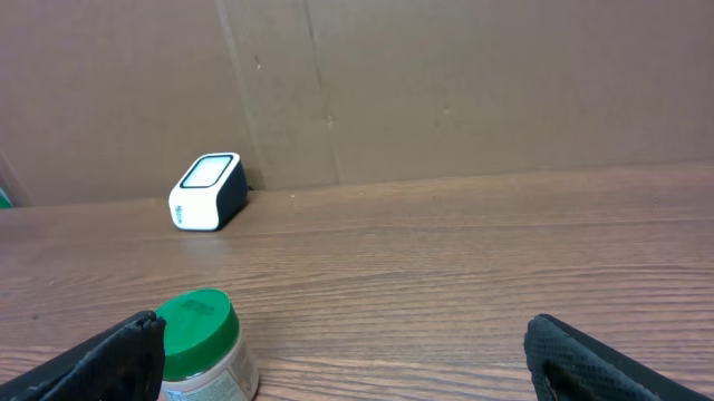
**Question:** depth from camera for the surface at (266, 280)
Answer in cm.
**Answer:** ~43.5 cm

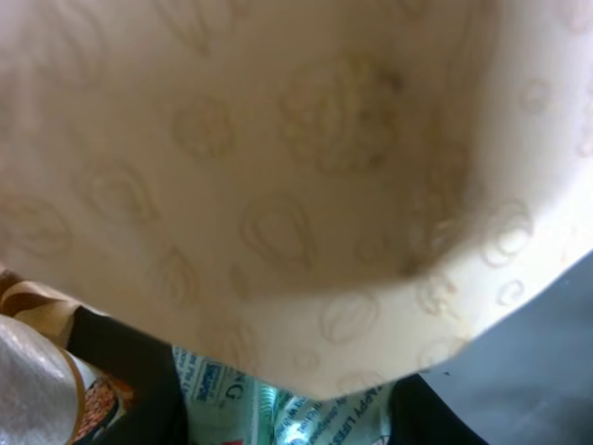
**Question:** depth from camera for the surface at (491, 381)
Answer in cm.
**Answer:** ~10.7 cm

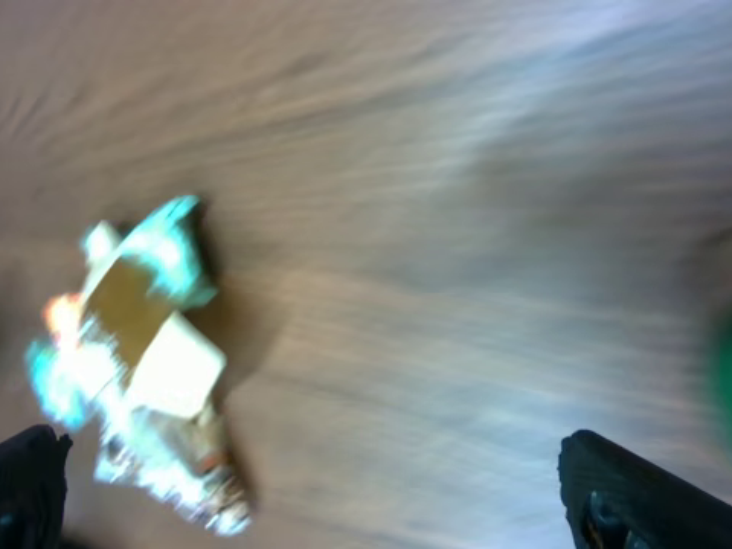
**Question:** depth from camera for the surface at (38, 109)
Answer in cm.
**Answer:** ~35.9 cm

